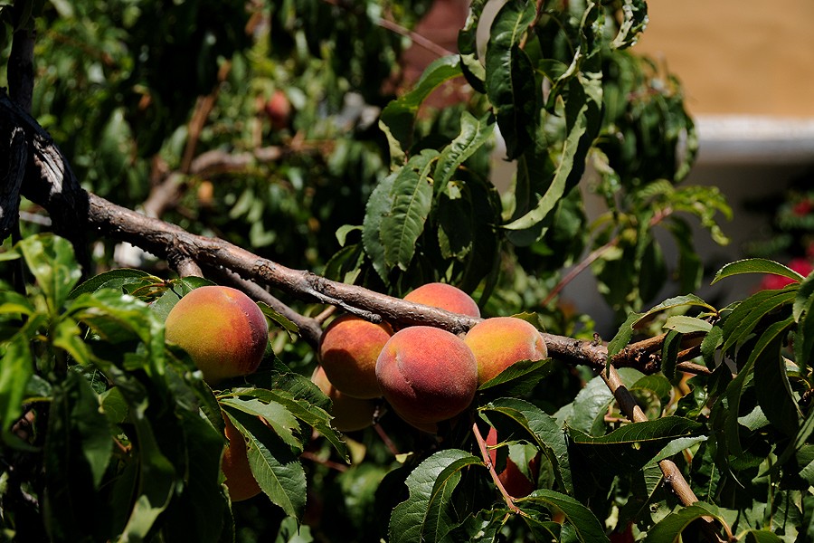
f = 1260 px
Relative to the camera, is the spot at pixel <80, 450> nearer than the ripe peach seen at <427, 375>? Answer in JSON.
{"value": true}

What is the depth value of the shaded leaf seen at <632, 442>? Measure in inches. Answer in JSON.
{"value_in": 31.8}

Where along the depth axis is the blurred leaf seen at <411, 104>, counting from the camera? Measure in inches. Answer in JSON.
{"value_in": 40.8}

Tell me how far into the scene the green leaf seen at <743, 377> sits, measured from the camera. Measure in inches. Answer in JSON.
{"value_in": 30.2}

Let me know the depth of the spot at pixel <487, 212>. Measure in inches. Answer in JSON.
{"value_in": 40.3}

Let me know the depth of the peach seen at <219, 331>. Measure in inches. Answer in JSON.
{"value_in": 31.9}

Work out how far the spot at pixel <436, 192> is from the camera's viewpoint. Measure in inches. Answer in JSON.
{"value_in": 38.8}

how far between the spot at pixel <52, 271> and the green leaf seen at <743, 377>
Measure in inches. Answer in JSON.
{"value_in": 16.2}

